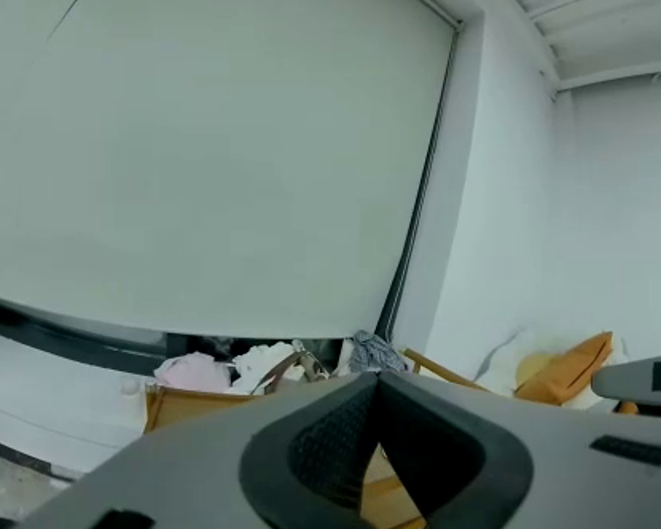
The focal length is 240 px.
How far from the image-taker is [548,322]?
3.806 ft

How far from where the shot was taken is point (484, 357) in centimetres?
111.5

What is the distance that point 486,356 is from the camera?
112.1cm

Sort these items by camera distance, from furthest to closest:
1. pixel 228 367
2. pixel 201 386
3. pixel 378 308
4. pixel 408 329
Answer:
pixel 378 308, pixel 408 329, pixel 228 367, pixel 201 386

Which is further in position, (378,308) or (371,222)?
(378,308)

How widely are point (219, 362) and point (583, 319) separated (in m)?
1.98

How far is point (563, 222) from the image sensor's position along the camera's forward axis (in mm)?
1141

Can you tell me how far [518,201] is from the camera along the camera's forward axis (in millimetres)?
1027

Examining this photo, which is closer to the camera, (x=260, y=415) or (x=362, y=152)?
(x=260, y=415)

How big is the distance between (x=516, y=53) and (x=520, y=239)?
1197 millimetres

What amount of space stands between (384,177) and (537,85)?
1415 millimetres

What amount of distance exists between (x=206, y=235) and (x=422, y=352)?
917mm

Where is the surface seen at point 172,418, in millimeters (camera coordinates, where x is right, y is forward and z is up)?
(-302, 375, -281)

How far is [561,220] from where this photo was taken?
1.15 meters

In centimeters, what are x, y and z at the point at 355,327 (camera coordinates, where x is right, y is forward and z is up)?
(11.4, 109.7, -29.5)

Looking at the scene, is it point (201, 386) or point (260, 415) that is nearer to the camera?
point (260, 415)

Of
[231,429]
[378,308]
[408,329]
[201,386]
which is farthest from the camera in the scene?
[378,308]

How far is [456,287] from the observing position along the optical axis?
0.90 metres

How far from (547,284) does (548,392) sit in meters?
0.93

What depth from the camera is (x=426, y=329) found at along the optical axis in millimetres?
918

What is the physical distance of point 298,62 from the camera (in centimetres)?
74.4

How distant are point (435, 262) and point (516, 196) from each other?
2.154 ft

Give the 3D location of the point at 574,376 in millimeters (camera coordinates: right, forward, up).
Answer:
(914, 590, -454)
